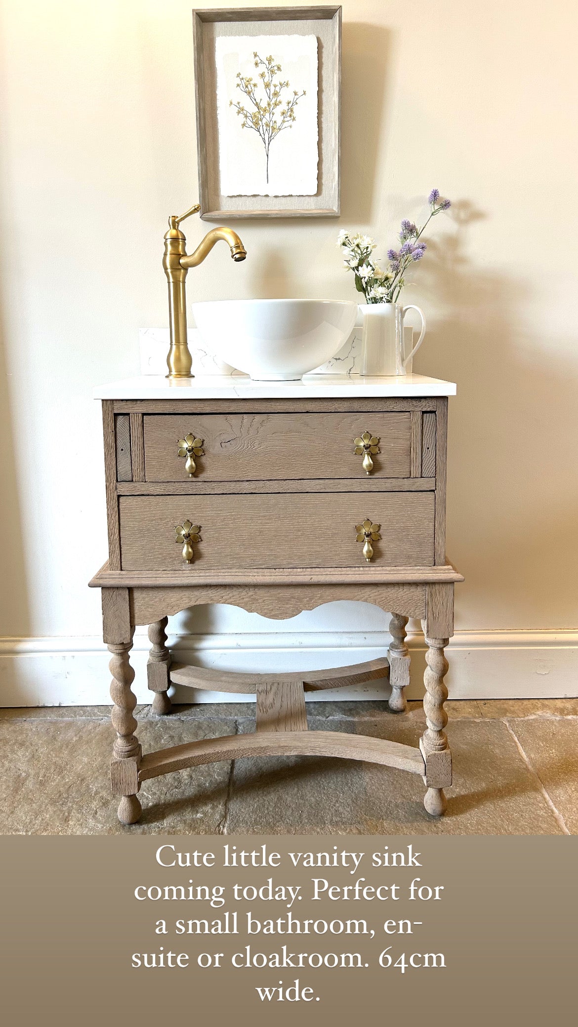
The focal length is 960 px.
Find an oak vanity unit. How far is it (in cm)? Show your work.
Pixel: (275, 547)
Endpoints: (272, 754), (279, 384)
Size in the image = sqrt((279 - 272)**2 + (754 - 384)**2) = 370 px
Actual size ~ 63.9 cm
Depth = focal length * actual size / size in the image = 960 * 63.9 / 370 = 165.8 cm
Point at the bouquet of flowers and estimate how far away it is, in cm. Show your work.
Pixel: (396, 258)
Endpoints: (355, 286), (448, 200)
Size in the image = sqrt((448 - 355)**2 + (286 - 200)**2) = 127 px
Actual size ~ 25.3 cm
Depth = focal length * actual size / size in the image = 960 * 25.3 / 127 = 191.2 cm
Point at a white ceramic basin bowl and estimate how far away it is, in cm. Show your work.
Pixel: (274, 333)
Endpoints: (201, 333), (349, 335)
Size in the image = sqrt((349 - 201)**2 + (335 - 333)**2) = 148 px
Actual size ~ 25.5 cm
Depth = focal length * actual size / size in the image = 960 * 25.5 / 148 = 165.4 cm
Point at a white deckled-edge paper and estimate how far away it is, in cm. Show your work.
Pixel: (289, 139)
Endpoints: (265, 37), (270, 195)
Size in the image = sqrt((270 - 265)**2 + (195 - 37)**2) = 158 px
Actual size ~ 32.4 cm
Depth = focal length * actual size / size in the image = 960 * 32.4 / 158 = 196.9 cm
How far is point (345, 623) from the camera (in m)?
2.203
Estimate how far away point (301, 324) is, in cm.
163.6
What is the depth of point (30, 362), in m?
2.090
